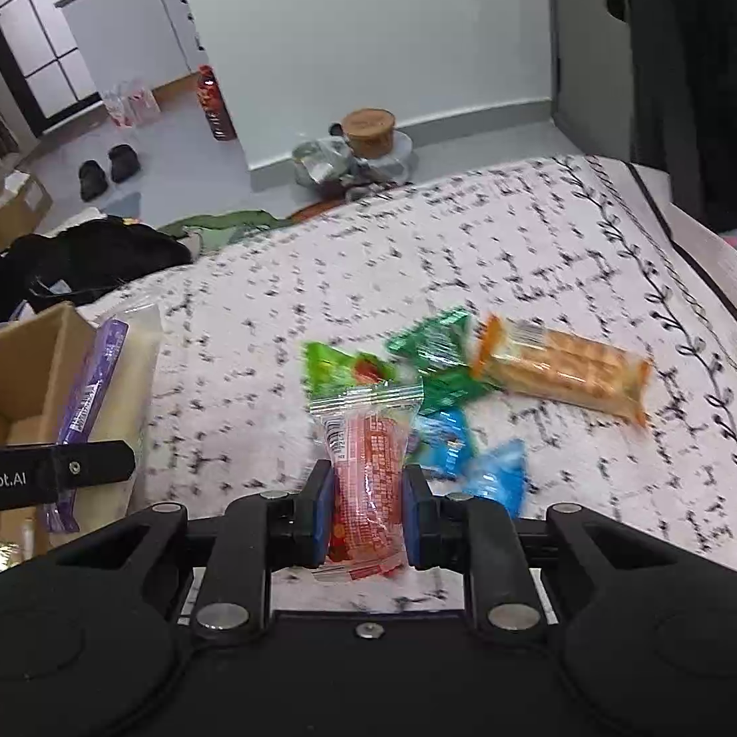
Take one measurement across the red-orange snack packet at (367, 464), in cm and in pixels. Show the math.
True size ≈ 5.6 cm
Opposite edges: (365, 387), (371, 574)
Size in the image = √((371 − 365)² + (574 − 387)²) = 187 px
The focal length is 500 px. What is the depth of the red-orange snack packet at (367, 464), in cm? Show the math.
Distance = focal length × true size ÷ size in the image = 500 × 5.6 ÷ 187 = 15.0 cm
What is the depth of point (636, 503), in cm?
22.2
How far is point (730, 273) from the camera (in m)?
0.268
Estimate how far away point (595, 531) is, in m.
0.080
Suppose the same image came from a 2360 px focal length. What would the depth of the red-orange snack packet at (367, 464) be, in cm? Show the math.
Distance = focal length × true size ÷ size in the image = 2360 × 5.6 ÷ 187 = 70.7 cm
